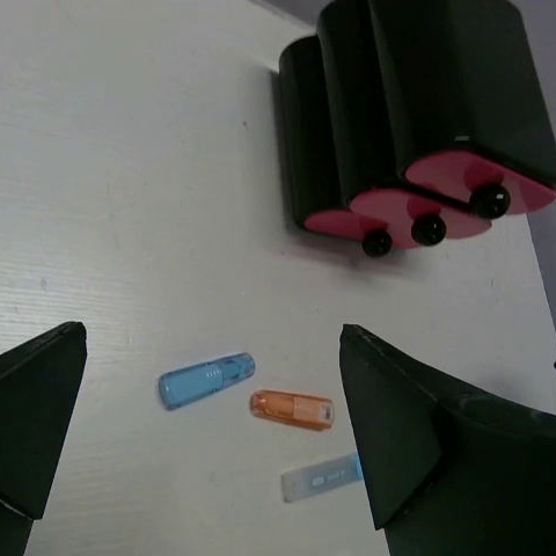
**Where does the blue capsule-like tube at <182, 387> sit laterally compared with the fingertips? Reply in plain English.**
For the fingers to line up with the blue capsule-like tube at <182, 387>, the hand should shift 2.8cm to the left.

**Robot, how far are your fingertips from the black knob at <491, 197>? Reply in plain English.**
Measured from the fingertips, the black knob at <491, 197> is 32.3cm away.

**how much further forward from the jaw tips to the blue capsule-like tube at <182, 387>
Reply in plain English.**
The forward distance from the fingertips along the approach axis to the blue capsule-like tube at <182, 387> is 7.3cm.

